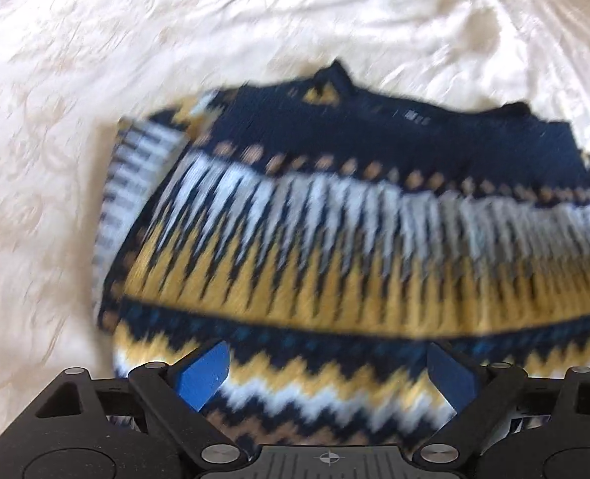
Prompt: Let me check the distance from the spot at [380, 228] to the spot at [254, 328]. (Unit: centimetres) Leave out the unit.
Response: 8.8

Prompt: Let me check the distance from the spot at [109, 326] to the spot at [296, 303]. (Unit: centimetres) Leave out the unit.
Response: 10.5

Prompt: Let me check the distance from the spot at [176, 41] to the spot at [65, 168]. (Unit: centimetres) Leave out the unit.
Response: 16.0

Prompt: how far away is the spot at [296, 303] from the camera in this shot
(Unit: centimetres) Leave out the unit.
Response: 18.7

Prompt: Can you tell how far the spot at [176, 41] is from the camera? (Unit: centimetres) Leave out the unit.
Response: 30.2

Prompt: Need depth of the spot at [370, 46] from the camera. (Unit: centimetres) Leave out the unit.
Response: 31.5

